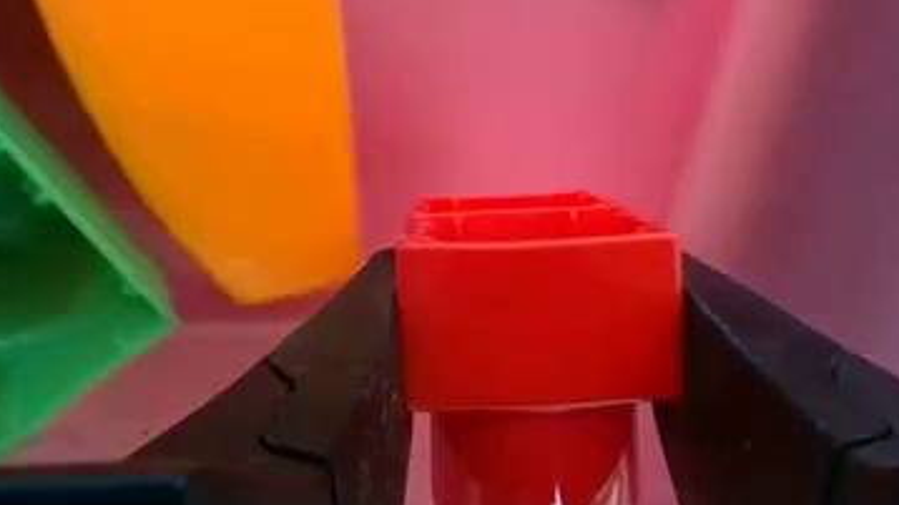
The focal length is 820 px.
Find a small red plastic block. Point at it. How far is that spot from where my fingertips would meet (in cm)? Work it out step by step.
Where the fingertips would meet: at (545, 299), depth ≈ 10.9 cm
Small red plastic block: at (538, 277), depth ≈ 8.7 cm
Ahead = object depth − fingertip depth = 8.7 − 10.9 = -2.2 cm
Right of the fingertips ≈ -0.3 cm
Down from the fingertips ≈ -0.6 cm
Straight-line distance = √(ahead² + right² + down²) = √((-2.2)² + (-0.3)² + (-0.6)²) = 2.3 cm
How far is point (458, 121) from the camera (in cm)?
16.8
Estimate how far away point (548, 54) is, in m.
0.173
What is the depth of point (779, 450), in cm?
6.8
